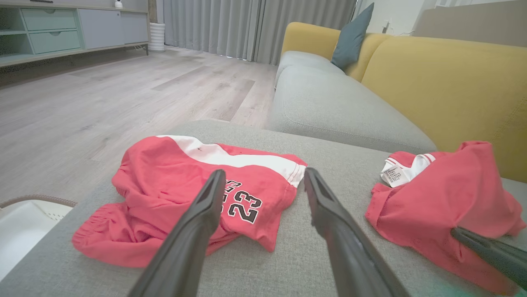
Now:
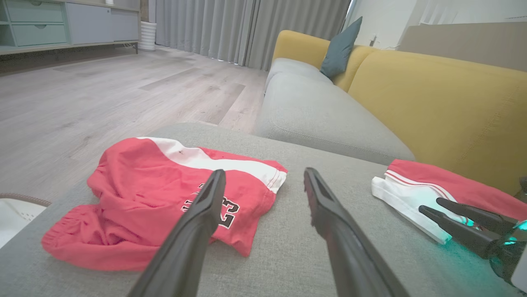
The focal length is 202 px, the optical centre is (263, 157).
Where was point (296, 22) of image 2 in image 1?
[304, 13]
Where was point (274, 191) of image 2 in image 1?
[295, 185]
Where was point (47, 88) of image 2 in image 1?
[65, 93]
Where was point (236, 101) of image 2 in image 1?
[247, 97]
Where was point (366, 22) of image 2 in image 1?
[378, 9]
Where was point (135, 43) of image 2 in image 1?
[145, 45]
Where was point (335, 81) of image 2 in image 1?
[347, 72]
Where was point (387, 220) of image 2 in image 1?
hidden
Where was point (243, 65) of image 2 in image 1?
[252, 60]
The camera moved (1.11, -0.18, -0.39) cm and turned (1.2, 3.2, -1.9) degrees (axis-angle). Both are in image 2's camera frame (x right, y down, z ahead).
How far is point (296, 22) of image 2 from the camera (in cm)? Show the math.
Match in image 1: (304, 13)
Lens distortion: small
With the camera's turn undone = (304, 13) rotated by (-1.2, -3.2, 1.9) degrees = (296, 22)
Disparity in x = 296 - 296 = 0 px, too small to triangulate
Depth by eye ≈ 320.6 cm
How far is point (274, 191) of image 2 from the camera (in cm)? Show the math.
Match in image 1: (295, 185)
Lens distortion: small
With the camera's turn undone = (295, 185) rotated by (-1.2, -3.2, 1.9) degrees = (283, 190)
Disparity in x = 283 - 274 = 9 px, too small to triangulate
Depth by eye ≈ 28.2 cm
